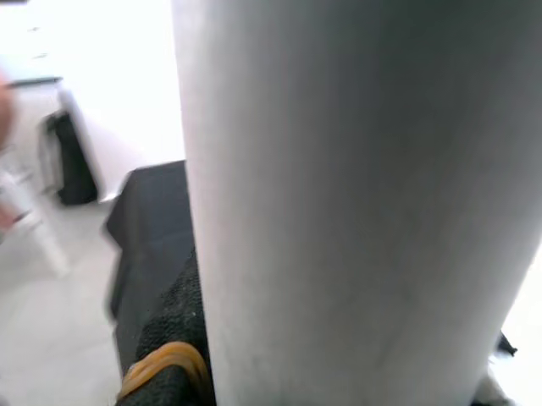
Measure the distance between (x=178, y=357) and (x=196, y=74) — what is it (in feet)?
0.160

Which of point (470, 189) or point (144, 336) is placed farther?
point (144, 336)

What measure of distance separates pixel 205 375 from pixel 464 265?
0.162 feet

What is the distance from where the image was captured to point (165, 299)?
6.9 centimetres

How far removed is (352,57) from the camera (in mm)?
39

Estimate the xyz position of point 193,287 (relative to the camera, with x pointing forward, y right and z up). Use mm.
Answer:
(69, -16, -18)

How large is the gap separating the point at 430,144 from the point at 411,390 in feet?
0.145

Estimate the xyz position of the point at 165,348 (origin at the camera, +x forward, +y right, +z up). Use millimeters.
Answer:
(62, -19, -28)

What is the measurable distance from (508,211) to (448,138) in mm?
15

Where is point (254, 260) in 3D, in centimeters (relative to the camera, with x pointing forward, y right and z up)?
(5.3, -0.3, -1.0)

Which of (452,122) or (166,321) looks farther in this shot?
(166,321)

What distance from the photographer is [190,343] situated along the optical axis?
6.5cm

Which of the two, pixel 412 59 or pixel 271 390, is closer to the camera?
pixel 412 59

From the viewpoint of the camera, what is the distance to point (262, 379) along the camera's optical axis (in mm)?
60

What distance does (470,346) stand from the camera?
0.188ft

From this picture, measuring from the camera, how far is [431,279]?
0.160 ft

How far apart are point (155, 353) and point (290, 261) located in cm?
3.2

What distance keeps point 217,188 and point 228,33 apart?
0.022 m

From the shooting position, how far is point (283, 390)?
0.060 metres

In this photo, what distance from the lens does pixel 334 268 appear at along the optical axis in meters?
0.049

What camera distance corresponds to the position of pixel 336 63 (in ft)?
0.131
